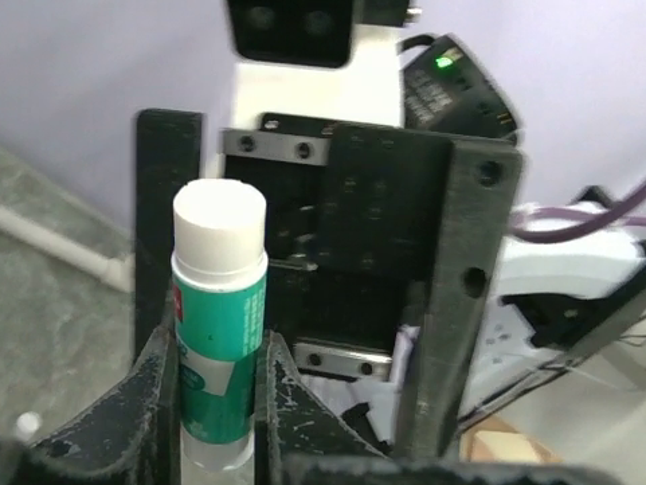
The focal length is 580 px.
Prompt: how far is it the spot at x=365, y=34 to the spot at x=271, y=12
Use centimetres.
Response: 3.6 cm.

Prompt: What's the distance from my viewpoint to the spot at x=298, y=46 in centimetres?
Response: 19.5 cm.

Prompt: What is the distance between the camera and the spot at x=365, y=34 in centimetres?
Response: 20.3 cm.

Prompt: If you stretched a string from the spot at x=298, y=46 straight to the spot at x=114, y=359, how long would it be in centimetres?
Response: 54.3 cm.

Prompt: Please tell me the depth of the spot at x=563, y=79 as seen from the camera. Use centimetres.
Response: 77.3 cm.

